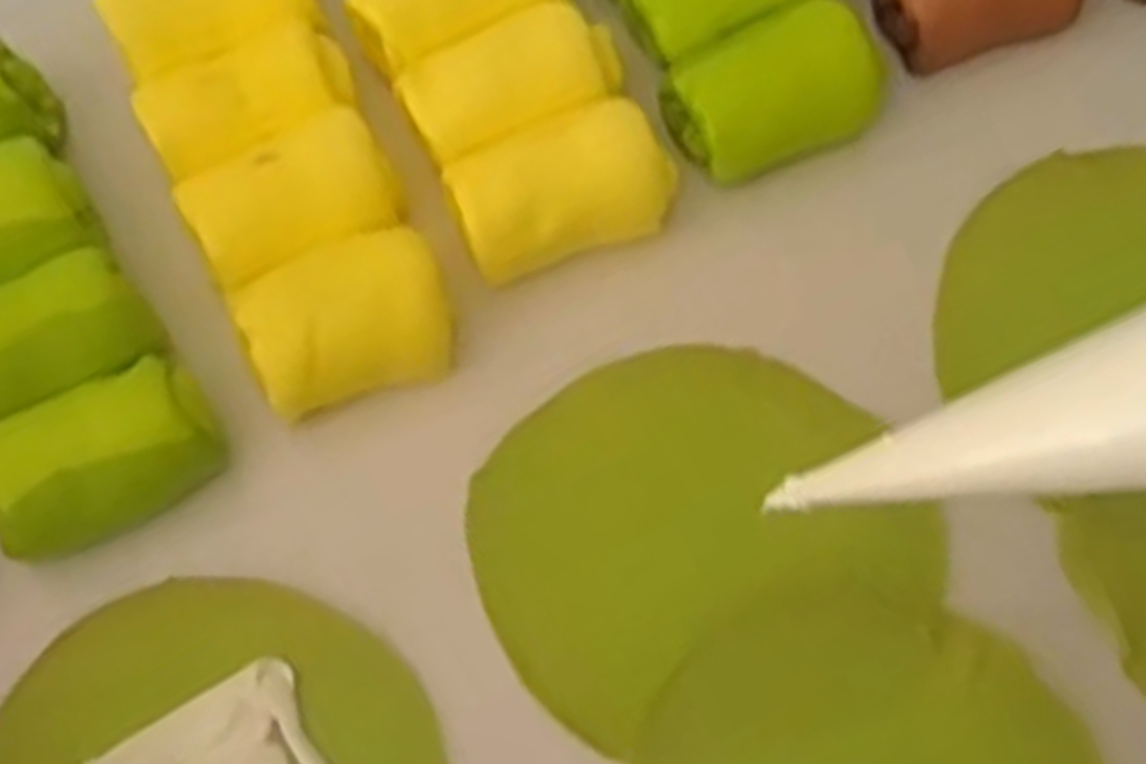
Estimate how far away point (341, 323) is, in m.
0.64
